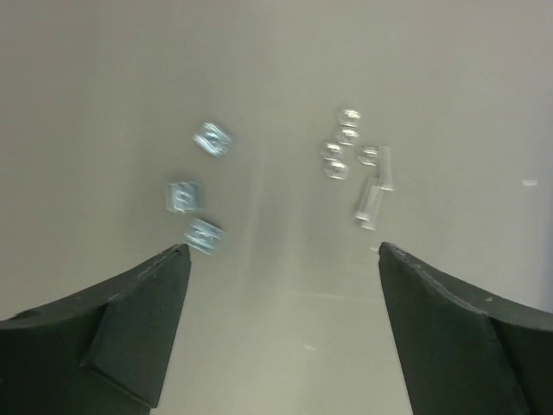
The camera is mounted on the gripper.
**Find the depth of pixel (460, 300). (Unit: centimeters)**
Roughly 8.3 cm

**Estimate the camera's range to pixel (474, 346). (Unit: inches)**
Roughly 2.9 in

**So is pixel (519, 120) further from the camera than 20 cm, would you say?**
Yes

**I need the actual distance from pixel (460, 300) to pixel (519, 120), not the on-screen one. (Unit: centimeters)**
Roughly 28.8 cm

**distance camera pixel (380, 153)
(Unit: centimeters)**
Roughly 27.1 cm

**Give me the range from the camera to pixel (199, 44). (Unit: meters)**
Roughly 0.246 m

